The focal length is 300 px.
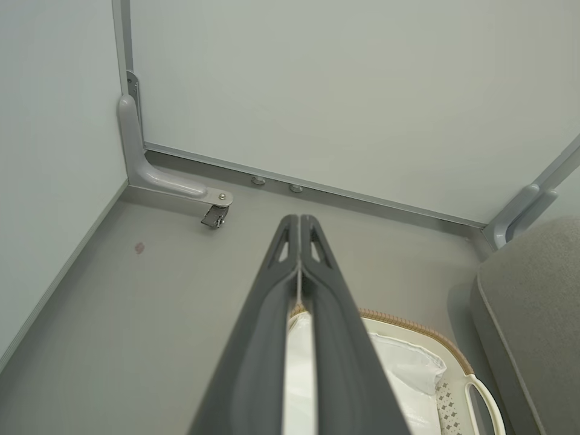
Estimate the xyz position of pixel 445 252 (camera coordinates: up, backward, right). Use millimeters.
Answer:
(-97, -816, 436)

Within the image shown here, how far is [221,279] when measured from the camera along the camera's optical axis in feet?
1.920

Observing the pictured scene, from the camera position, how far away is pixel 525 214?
2.583ft

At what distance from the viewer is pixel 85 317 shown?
474 millimetres

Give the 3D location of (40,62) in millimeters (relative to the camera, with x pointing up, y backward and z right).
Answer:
(162, -290, -261)

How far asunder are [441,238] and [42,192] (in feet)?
2.962

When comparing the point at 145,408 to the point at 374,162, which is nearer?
the point at 145,408

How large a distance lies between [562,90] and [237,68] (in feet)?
2.156

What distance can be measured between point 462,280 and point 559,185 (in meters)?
0.350

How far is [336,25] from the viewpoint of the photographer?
1.645 ft

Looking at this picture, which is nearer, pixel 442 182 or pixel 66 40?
pixel 66 40

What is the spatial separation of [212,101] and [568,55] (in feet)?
2.301

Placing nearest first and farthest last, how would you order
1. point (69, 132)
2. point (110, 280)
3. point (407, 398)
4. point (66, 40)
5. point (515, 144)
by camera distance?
point (66, 40) < point (69, 132) < point (407, 398) < point (110, 280) < point (515, 144)

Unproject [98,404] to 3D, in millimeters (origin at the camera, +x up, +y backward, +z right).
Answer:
(-261, -403, -266)

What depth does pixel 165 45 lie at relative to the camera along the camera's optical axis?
530 millimetres

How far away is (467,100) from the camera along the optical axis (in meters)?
0.587

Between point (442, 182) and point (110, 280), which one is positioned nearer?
point (110, 280)

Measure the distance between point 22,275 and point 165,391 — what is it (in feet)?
0.827

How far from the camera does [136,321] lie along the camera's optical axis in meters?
0.492

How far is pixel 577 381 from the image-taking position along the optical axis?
384 mm

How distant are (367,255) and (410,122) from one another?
32.6 cm

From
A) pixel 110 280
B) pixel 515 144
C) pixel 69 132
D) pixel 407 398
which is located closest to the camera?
pixel 69 132

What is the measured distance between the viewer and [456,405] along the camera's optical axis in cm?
41.4
